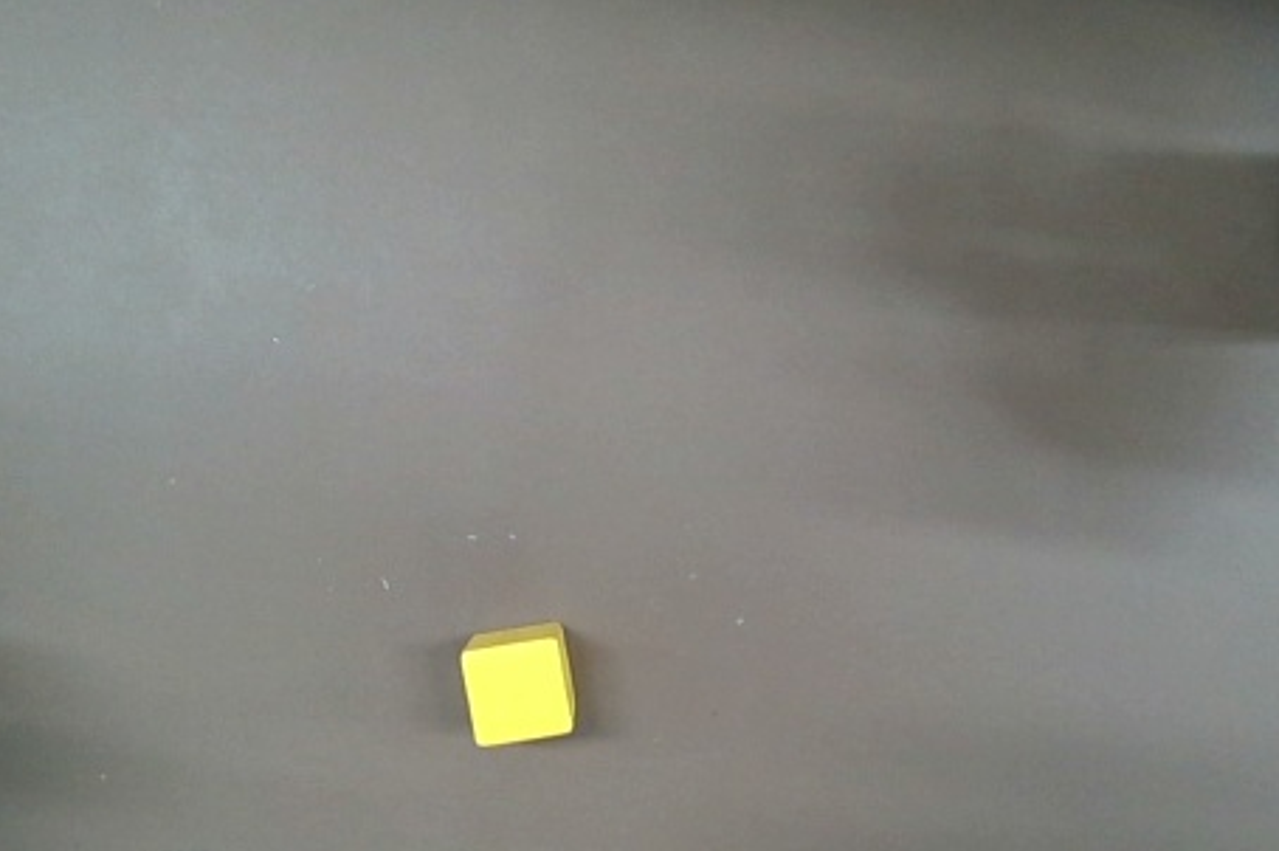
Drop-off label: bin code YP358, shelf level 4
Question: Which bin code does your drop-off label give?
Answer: Bin code YP358

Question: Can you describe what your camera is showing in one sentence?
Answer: A small yellow block sits on a plain grey-brown surface with soft shadows and a few pale specks.

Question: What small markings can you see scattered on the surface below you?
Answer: Small pale specks

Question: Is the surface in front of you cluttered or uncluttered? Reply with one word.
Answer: Uncluttered

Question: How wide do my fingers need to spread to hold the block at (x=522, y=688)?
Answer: around 5.4 centimetres

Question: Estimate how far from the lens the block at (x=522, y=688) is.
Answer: around 54.6 centimetres

